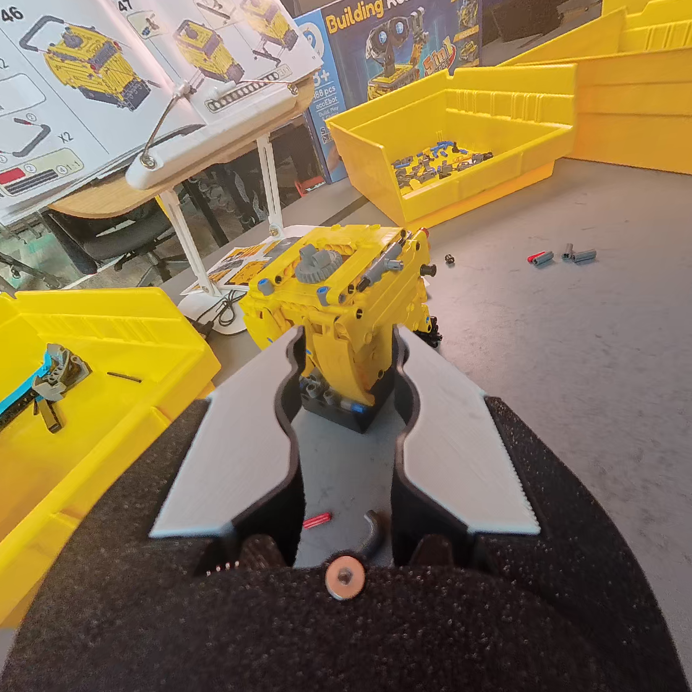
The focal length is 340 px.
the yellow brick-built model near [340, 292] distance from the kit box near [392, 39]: 60.1 cm
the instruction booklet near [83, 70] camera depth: 26.4 cm
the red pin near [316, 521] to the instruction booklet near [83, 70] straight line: 35.6 cm
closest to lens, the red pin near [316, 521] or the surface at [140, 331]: The red pin near [316, 521]
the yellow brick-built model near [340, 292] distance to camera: 16.9 cm
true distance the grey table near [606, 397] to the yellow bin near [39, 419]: 50.0 cm
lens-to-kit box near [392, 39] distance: 55.6 cm
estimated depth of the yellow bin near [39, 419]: 35.6 cm
